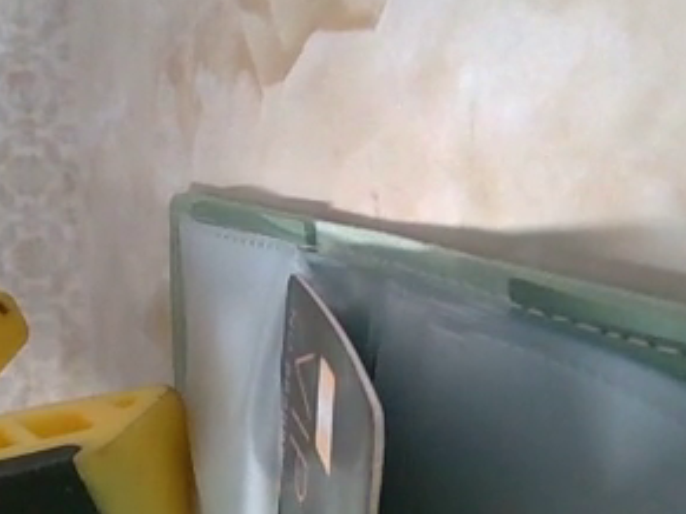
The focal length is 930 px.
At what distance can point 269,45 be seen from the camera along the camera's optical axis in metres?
0.142

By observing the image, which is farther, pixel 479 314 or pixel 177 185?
pixel 177 185

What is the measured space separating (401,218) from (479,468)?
1.29 inches

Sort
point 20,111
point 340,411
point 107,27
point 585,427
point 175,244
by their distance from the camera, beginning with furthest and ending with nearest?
point 20,111
point 107,27
point 175,244
point 340,411
point 585,427

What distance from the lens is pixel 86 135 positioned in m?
0.243

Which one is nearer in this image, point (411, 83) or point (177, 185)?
point (411, 83)

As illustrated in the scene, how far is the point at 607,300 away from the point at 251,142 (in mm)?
82

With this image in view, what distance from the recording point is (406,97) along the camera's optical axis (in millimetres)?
110

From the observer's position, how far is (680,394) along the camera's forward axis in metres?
0.070

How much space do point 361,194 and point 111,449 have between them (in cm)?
5.4

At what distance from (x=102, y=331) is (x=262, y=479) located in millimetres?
111

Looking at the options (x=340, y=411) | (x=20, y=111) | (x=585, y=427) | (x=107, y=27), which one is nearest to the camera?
(x=585, y=427)

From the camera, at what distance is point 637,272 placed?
0.078 meters

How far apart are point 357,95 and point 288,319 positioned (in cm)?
3.2

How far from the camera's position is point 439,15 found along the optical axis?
103 mm

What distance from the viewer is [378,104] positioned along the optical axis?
0.377ft

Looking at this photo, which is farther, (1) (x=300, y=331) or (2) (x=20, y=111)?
(2) (x=20, y=111)

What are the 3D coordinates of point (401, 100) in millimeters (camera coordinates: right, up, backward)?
(7, 18, -110)

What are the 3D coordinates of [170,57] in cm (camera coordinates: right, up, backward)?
(-3.3, 3.7, -18.2)

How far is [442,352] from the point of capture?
0.323ft

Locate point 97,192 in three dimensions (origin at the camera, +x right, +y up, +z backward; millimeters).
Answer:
(-62, 16, -237)

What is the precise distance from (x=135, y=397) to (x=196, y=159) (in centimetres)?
4.5

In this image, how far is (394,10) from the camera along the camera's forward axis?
11.1 cm
